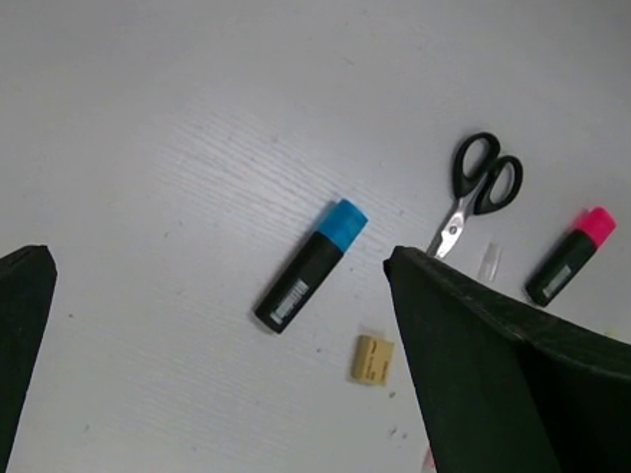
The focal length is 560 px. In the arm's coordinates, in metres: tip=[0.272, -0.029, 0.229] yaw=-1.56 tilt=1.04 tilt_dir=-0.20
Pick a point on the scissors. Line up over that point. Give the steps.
Scissors: pixel (473, 201)
Spot straight below the gripper: (120, 261)
Offset right in the picture ≈ 0.280 m
Offset up in the picture ≈ 0.045 m
Picture right, in the arm's axes = (cos(yaw), sin(yaw)) = (cos(-1.56), sin(-1.56)) = (0.011, -1.000)
Picture up, in the arm's axes = (-sin(yaw), cos(yaw)) = (1.000, 0.011)
Move = offset right × picture right + offset up × picture up = 0.280 × (0.011, -1.000) + 0.045 × (1.000, 0.011) = (0.048, -0.280) m
Target = tip + move = (0.272, -0.029) + (0.048, -0.280) = (0.320, -0.309) m
Length of the move = √(0.048² + (-0.280)²) = 0.284 m
Lined up already (within 0.02 m)? 0.284 ≥ 0.02, so no
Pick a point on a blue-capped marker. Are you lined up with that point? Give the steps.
Blue-capped marker: pixel (329, 242)
Spot straight below the gripper: (120, 261)
Offset right in the picture ≈ 0.142 m
Offset up in the picture ≈ 0.012 m
Picture right, in the arm's axes = (cos(yaw), sin(yaw)) = (cos(-1.56), sin(-1.56)) = (0.011, -1.000)
Picture up, in the arm's axes = (-sin(yaw), cos(yaw)) = (1.000, 0.011)
Move = offset right × picture right + offset up × picture up = 0.142 × (0.011, -1.000) + 0.012 × (1.000, 0.011) = (0.014, -0.142) m
Target = tip + move = (0.272, -0.029) + (0.014, -0.142) = (0.286, -0.171) m
Length of the move = √(0.014² + (-0.142)²) = 0.143 m
Lined up (within 0.02 m)? 0.143 ≥ 0.02, so no
